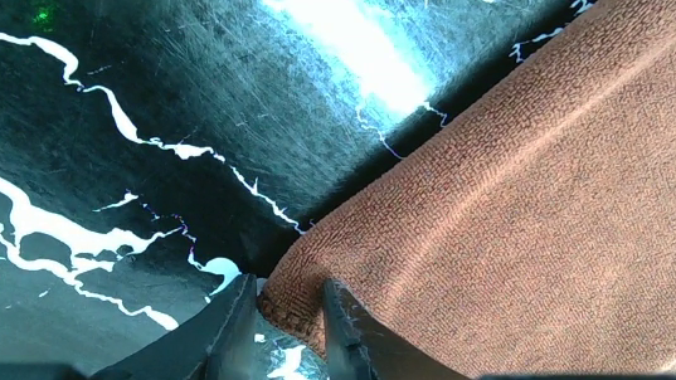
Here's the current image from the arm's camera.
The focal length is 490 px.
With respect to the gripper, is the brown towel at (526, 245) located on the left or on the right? Right
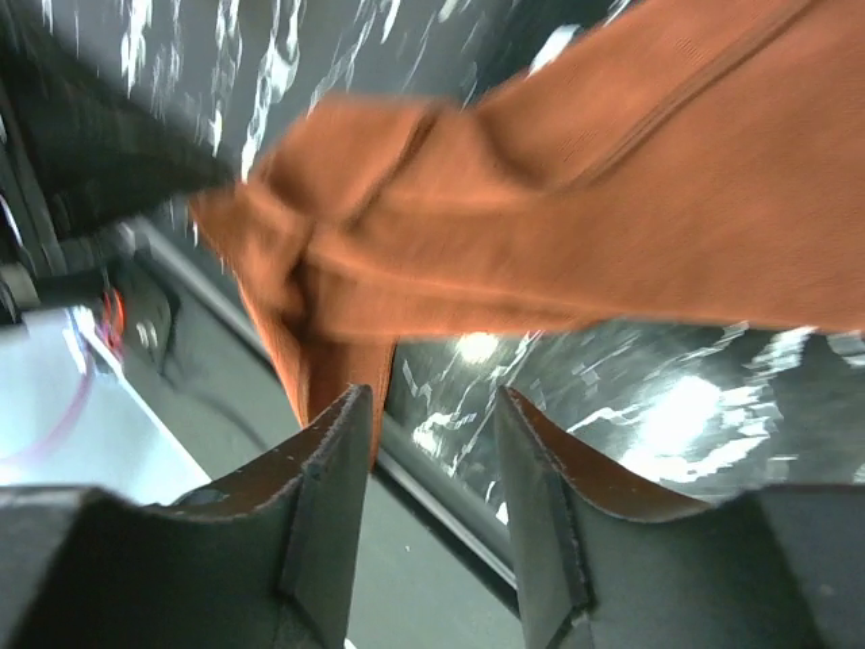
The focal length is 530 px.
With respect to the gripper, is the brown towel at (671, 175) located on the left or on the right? Right
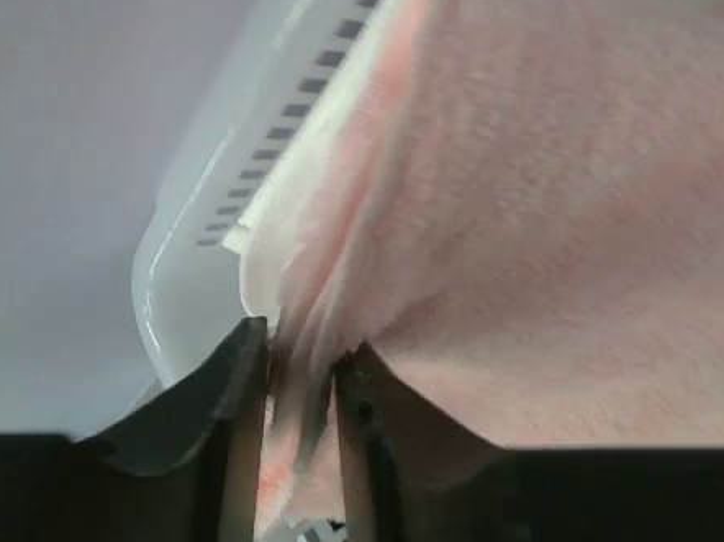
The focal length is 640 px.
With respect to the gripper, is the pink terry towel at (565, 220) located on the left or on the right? Right
